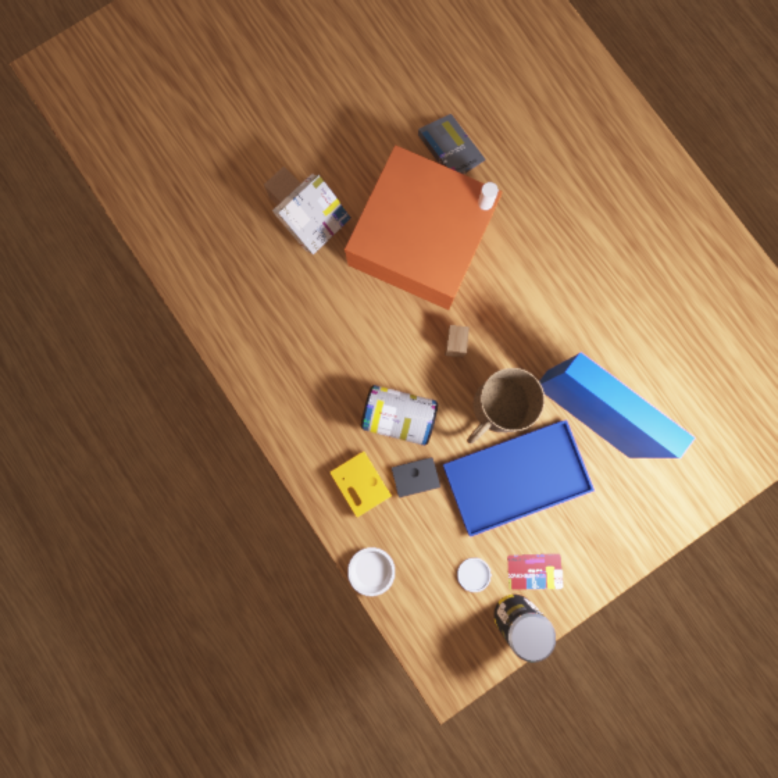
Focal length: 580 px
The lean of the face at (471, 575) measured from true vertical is 90°.
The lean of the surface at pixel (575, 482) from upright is 89°.
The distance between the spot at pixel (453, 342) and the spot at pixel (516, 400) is 6 inches.
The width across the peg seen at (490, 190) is 1 inch.
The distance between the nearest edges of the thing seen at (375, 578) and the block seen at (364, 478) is 2 inches.
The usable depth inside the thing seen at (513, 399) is 4 inches.
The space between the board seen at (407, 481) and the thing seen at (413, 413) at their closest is 1 inch.
